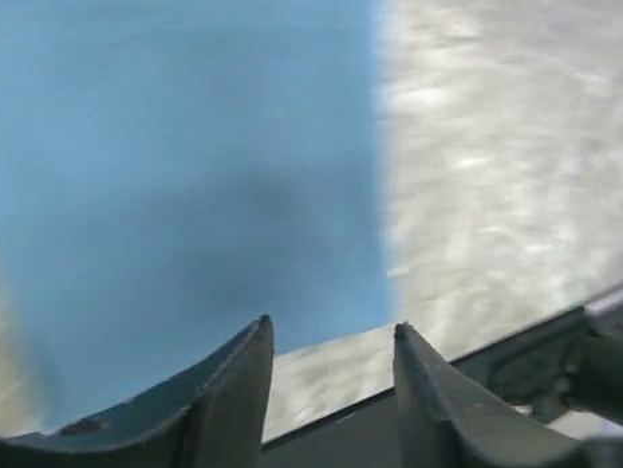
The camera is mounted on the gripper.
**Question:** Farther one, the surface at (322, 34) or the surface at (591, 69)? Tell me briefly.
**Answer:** That's the surface at (591, 69).

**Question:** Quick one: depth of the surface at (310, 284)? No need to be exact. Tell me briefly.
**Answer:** I'd say 285 millimeters.

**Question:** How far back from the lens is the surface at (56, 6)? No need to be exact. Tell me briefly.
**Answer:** Its depth is about 217 millimeters.

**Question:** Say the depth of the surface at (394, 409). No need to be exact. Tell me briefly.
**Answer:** About 322 millimeters.

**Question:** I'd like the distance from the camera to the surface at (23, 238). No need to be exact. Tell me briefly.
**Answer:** About 220 millimeters from the camera.

